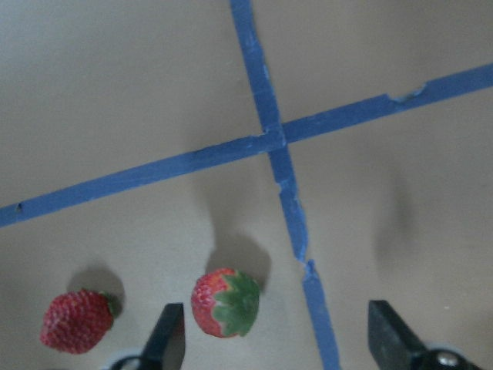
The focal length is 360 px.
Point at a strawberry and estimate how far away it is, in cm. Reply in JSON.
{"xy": [225, 294], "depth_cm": 16.1}
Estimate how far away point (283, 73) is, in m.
0.165
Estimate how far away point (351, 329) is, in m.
0.184
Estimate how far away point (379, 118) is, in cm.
16.4
